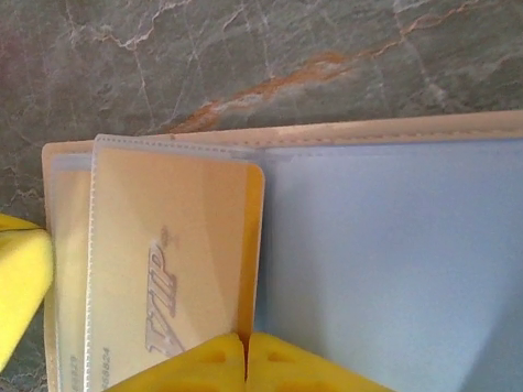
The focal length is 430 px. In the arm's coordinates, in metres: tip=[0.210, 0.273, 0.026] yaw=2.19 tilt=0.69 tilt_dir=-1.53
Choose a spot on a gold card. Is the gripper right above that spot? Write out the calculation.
Gold card: at (167, 264)
Going straight down, the gripper lands at: (275, 339)
Gap right in the image ≈ -0.023 m
Gap up in the image ≈ 0.018 m
Image right, in the arm's axes = (cos(yaw), sin(yaw)) = (cos(2.19), sin(2.19)) = (-0.580, 0.814)
Image up, in the arm's axes = (-sin(yaw), cos(yaw)) = (-0.814, -0.580)
Move = gap right × image right + gap up × image up = -0.023 × (-0.580, 0.814) + 0.018 × (-0.814, -0.580) = (-0.001, -0.029) m
Target = tip + move = (0.210, 0.273) + (-0.001, -0.029) = (0.209, 0.244) m
Distance to move = √((-0.001)² + (-0.029)²) = 0.029 m
Lined up (within 0.02 m)? 0.029 ≥ 0.02, so no
